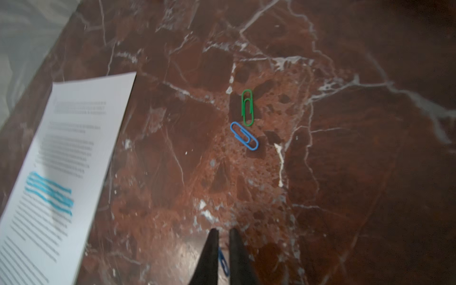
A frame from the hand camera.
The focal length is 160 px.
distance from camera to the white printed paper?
19.9 cm.
